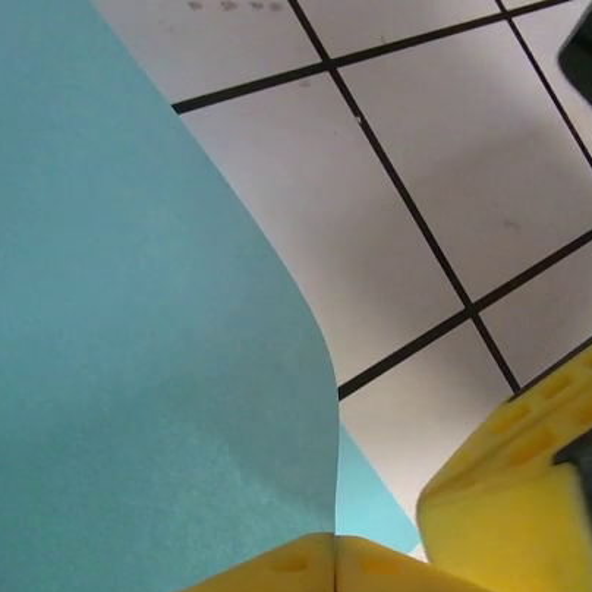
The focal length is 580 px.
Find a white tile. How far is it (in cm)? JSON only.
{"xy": [287, 145], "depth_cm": 18.9}
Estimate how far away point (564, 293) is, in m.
0.224
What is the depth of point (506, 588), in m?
0.105
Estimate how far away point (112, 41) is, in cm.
17.2
